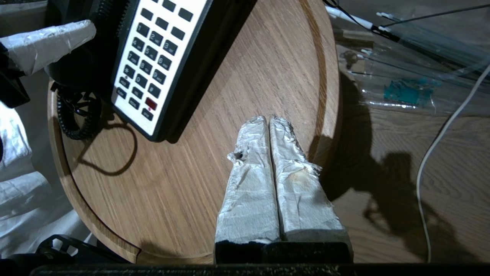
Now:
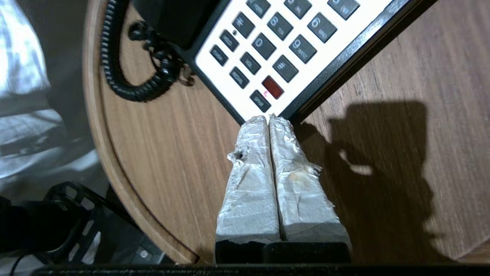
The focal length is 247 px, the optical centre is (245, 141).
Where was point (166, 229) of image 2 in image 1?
[118, 236]
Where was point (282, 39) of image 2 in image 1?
[148, 73]
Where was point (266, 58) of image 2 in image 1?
[144, 87]
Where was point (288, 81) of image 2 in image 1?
[157, 97]
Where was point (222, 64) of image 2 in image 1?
[124, 98]
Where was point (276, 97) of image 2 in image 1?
[154, 109]
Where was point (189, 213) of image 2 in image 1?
[131, 216]
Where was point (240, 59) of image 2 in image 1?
[132, 91]
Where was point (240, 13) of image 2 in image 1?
[126, 64]
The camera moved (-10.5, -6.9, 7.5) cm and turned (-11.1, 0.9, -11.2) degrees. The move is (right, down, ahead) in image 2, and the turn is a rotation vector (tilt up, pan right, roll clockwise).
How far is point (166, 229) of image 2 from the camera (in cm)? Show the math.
In image 1: (118, 236)
Lens distortion: small
Without the rotation = (118, 236) rotated by (11.1, -0.9, 11.2) degrees = (108, 160)
Disparity in y = 160 − 229 = -69 px
Pixels from centre = 160 − 141 = 19 px
Depth = (focal length × move down − pixels from centre × move ahead) / disparity = (247 × (-6.9) − 19 × 7.5) / (-69) = (-1704.3 − 142.5) / (-69) = -1846.8 / (-69) = 26.8 cm
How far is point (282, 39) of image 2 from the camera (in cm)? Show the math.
In image 1: (148, 73)
Lens distortion: small
Without the rotation = (148, 73) rotated by (11.1, -0.9, 11.2) degrees = (156, -3)
Disparity in x = 156 − 282 = -126 px
Pixels from centre = 156 − 245 = -89 px
Depth = (focal length × move right − pixels from centre × move ahead) / disparity = (247 × (-10.5) − (-89) × 7.5) / (-126) = (-2593.5 − (-667.5)) / (-126) = -1926 / (-126) = 15.3 cm
